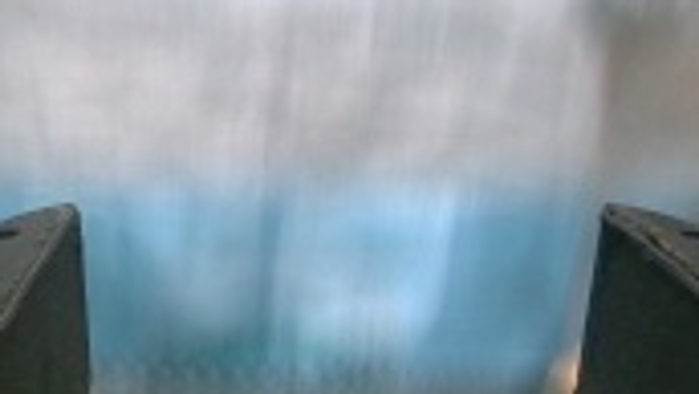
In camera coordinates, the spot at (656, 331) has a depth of 3.6 in.
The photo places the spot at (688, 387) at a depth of 3.4 in.
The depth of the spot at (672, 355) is 3.5 in.
